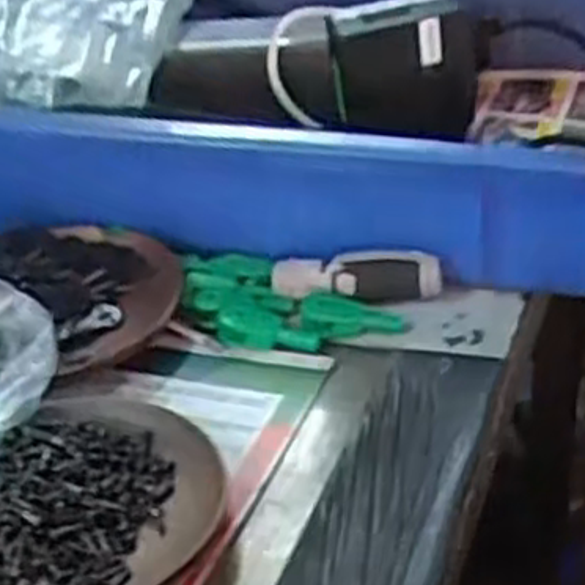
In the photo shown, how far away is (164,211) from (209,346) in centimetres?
10.0

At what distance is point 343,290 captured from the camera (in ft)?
1.658

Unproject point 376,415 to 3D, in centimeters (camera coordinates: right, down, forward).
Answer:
(3.3, 4.9, 42.1)

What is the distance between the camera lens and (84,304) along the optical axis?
50.6 cm

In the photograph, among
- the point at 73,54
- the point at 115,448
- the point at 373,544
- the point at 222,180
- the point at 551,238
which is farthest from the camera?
the point at 73,54

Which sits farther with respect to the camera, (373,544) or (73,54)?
(73,54)

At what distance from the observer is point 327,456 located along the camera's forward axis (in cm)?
41.2

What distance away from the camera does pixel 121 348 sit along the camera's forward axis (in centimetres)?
47.9

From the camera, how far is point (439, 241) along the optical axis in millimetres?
500

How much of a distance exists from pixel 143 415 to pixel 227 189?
0.147m

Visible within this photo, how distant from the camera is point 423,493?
14.83 inches

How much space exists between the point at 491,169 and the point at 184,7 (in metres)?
0.375

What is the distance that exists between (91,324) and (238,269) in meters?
0.078

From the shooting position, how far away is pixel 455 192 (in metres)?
0.475

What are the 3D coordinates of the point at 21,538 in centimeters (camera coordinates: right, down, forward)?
(-8.9, 8.1, 35.3)

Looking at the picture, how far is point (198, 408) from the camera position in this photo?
44.7 cm

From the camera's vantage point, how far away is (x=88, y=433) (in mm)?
411

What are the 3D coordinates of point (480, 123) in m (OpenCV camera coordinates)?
(0.114, -0.102, 0.665)

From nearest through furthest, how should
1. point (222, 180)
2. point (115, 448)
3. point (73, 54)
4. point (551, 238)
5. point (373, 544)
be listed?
point (373, 544) → point (115, 448) → point (551, 238) → point (222, 180) → point (73, 54)

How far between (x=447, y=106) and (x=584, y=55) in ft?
0.324

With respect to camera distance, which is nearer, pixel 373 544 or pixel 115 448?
pixel 373 544

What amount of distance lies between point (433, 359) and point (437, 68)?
261 millimetres

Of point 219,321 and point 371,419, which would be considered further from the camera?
point 219,321
